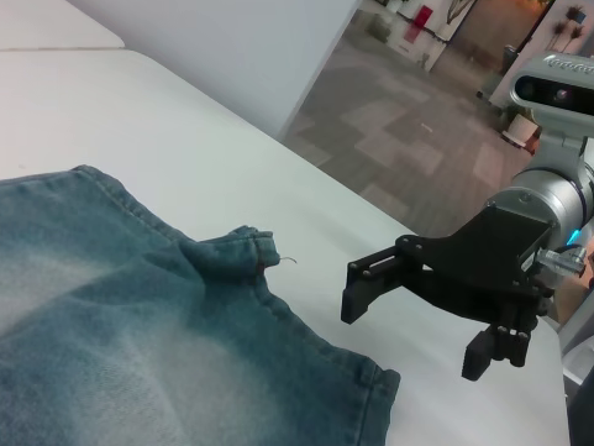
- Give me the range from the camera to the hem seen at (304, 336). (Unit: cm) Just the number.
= 50.4
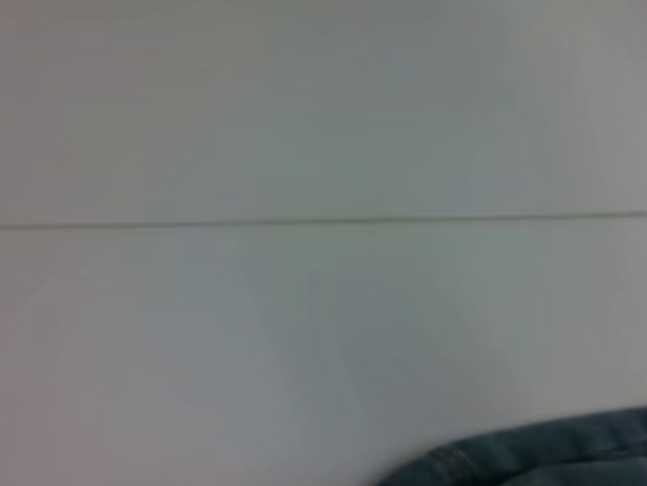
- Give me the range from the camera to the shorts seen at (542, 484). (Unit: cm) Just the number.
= 29.8
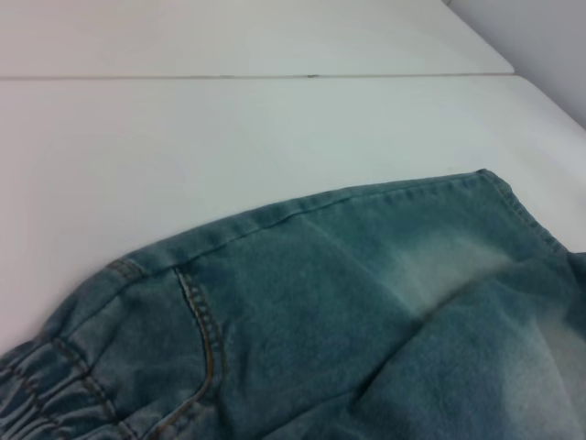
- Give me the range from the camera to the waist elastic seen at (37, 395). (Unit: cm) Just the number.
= 23.2
